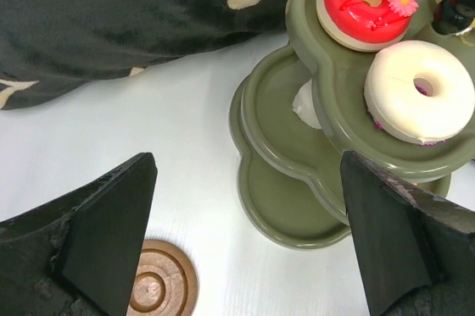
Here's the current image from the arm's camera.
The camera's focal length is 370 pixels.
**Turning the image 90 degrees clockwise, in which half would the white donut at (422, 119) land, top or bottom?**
bottom

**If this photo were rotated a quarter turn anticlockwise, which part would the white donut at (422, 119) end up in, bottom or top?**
top

